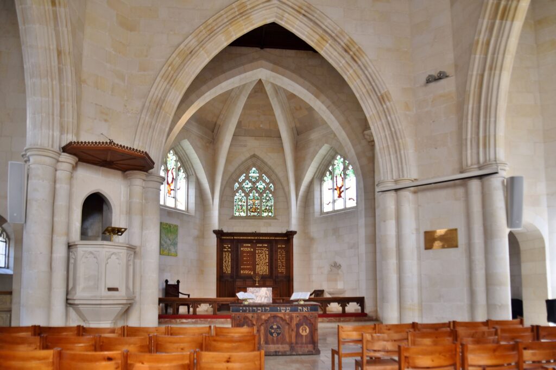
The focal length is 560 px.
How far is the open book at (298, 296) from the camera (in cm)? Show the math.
Edges: (291, 296), (310, 296)
Actual size ≈ 35.1 cm
Apparent size = 310 - 291 = 19 px
Distance = focal length * actual size / apparent size = 560 * 35.1 / 19 = 1034.5 cm
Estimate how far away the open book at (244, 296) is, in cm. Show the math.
Edges: (235, 295), (254, 295)
Actual size ≈ 34.3 cm
Apparent size = 254 - 235 = 19 px
Distance = focal length * actual size / apparent size = 560 * 34.3 / 19 = 1010.9 cm
